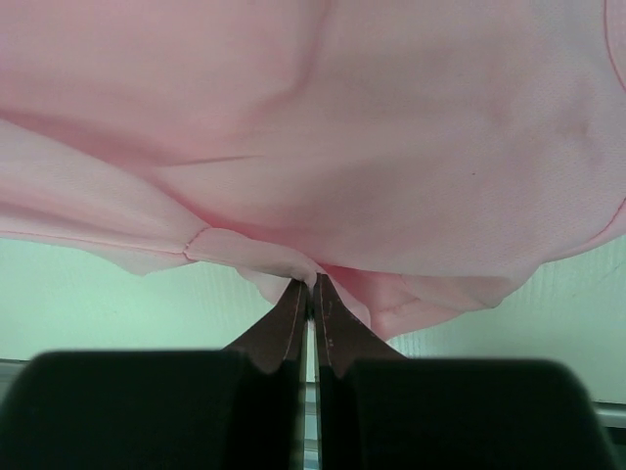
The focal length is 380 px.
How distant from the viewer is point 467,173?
171 millimetres

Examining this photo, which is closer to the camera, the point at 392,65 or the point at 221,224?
the point at 392,65

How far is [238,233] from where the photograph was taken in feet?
0.651

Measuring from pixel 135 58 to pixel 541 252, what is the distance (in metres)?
0.213

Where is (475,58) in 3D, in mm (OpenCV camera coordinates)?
(67, -75, 156)

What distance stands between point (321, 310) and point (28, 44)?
203 millimetres

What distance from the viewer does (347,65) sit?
167 mm

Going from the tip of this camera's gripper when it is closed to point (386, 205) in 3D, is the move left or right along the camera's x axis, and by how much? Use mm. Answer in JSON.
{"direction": "right", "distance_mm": 36}

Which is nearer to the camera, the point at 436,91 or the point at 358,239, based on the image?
the point at 436,91

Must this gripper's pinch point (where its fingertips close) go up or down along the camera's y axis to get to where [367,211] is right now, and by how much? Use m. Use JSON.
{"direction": "up", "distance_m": 0.032}

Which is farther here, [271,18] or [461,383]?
[271,18]

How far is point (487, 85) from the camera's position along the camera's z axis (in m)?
0.159

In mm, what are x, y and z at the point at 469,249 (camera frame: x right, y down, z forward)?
(72, 4, 177)

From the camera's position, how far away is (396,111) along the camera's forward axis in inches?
6.70

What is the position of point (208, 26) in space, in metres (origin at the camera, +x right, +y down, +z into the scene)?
(-0.048, -0.096, 0.171)

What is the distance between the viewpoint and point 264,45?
0.555ft

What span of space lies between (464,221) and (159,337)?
7.94 inches

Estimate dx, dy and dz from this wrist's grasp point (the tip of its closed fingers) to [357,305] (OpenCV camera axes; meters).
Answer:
(0.023, 0.015, 0.042)

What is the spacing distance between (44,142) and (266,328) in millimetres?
184

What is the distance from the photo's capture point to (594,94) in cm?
14.9

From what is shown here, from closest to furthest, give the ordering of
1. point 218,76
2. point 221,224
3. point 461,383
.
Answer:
1. point 461,383
2. point 218,76
3. point 221,224

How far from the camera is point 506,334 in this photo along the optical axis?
0.640 ft

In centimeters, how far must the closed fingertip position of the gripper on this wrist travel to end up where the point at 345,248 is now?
4.5

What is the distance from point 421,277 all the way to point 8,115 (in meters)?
0.231

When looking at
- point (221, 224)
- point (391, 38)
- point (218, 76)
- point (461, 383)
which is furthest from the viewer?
point (221, 224)

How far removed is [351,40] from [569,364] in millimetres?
190

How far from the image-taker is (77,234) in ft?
0.700
